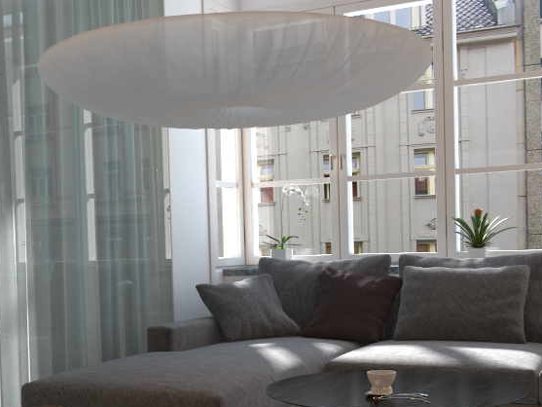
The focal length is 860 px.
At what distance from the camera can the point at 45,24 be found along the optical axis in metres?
4.12

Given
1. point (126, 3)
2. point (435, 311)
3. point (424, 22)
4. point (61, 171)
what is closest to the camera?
point (61, 171)

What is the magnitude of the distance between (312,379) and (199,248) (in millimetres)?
2415

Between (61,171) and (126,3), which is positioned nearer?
(61,171)

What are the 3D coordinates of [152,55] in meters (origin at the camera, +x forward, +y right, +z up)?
(2.70, -0.37, 0.45)

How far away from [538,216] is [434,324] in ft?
184

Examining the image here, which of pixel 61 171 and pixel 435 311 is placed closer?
pixel 61 171

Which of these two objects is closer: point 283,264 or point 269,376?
point 269,376

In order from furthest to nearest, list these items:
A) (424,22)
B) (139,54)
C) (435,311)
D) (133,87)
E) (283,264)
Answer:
(424,22) > (283,264) > (435,311) > (133,87) > (139,54)

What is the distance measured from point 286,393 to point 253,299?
6.81 ft

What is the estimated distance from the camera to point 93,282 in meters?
4.34

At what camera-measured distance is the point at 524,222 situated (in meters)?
58.4

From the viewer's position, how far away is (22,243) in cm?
387

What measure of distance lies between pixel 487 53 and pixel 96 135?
58803 millimetres

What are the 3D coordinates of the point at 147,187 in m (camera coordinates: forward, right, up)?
(4.84, -0.70, 0.09)

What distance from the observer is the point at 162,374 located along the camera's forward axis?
137 inches

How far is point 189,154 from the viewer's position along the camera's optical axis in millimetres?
5284

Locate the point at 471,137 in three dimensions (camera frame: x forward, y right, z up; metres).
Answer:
(60.71, 13.76, 4.44)

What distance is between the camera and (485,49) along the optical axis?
6040 cm

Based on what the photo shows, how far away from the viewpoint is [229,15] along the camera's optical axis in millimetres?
2607

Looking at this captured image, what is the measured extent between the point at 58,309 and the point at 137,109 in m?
1.37

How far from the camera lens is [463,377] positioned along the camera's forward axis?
3.00 metres

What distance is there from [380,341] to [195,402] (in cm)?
170
